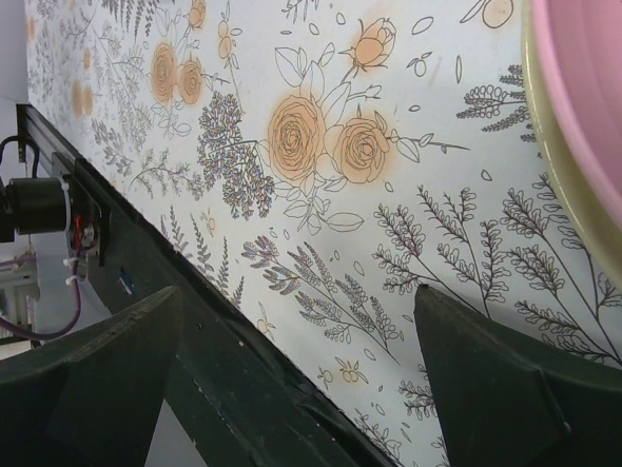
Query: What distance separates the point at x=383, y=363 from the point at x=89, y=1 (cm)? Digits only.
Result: 41.6
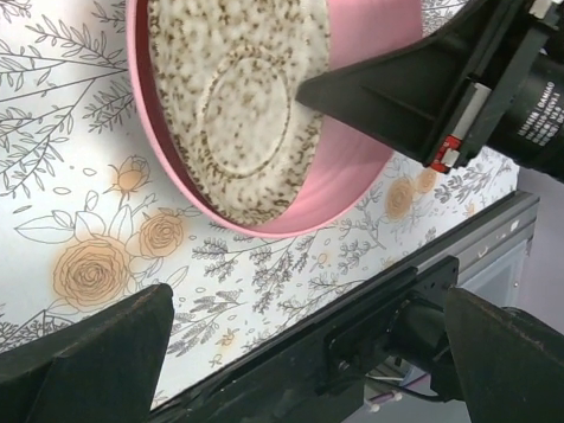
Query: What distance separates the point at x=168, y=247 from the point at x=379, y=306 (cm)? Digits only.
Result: 22.4
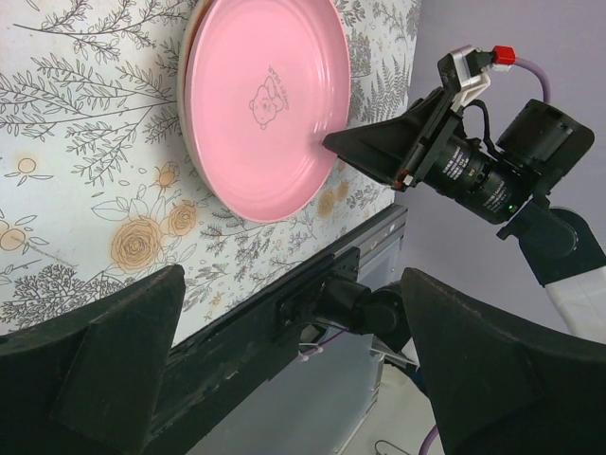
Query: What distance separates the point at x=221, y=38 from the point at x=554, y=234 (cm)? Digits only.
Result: 32.5
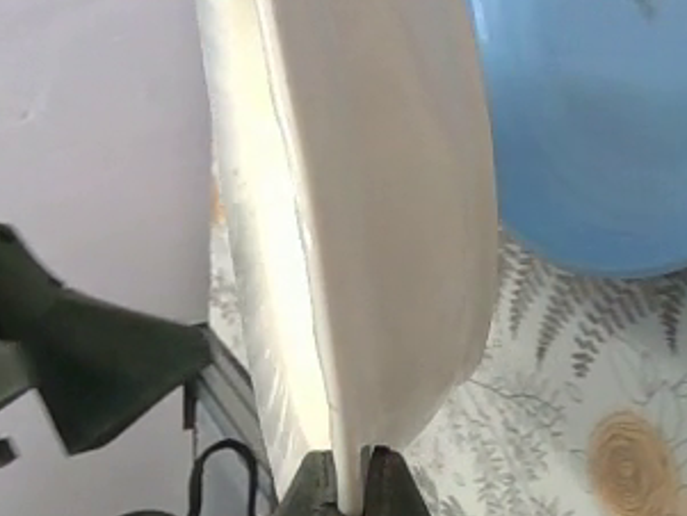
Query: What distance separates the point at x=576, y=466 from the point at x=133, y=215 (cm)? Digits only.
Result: 47.7
